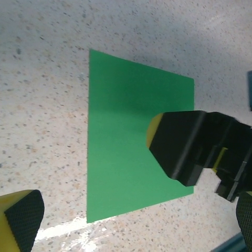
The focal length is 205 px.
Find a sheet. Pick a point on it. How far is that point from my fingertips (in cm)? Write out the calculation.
Where the fingertips would meet: pixel (139, 200), depth ≈ 9.3 cm
Sheet: pixel (121, 158), depth ≈ 25.8 cm
Ahead = object depth − fingertip depth = 25.8 − 9.3 = 16.5 cm
Right of the fingertips ≈ -2.1 cm
Down from the fingertips ≈ 0.7 cm
Distance = √(ahead² + right² + down²) = √(16.5² + (-2.1)² + 0.7²) = 16.6 cm
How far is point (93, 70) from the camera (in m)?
0.236
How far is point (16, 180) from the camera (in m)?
0.186
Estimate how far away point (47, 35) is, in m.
0.205
